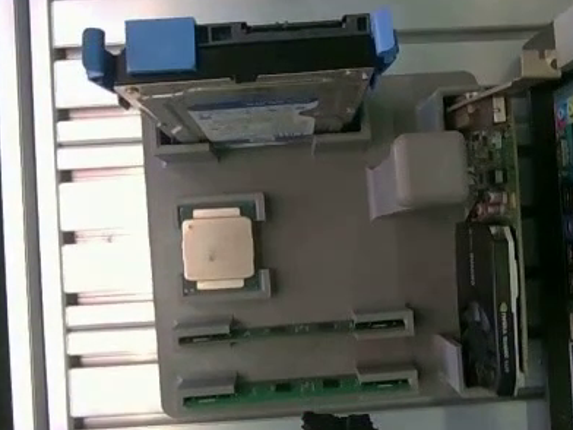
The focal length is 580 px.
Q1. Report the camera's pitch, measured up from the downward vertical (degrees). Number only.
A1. 3

